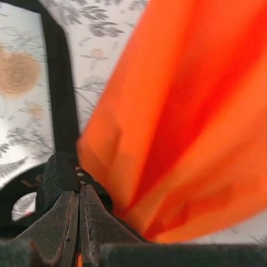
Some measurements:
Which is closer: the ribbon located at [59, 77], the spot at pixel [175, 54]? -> The spot at pixel [175, 54].
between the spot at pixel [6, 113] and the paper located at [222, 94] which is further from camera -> The spot at pixel [6, 113].
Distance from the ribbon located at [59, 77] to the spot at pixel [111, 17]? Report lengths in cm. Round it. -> Around 8 cm.
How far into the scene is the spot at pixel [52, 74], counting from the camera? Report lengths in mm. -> Around 294 mm.
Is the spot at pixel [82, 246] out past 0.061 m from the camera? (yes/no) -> Yes.
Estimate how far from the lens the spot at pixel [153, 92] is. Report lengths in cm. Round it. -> Around 19 cm.
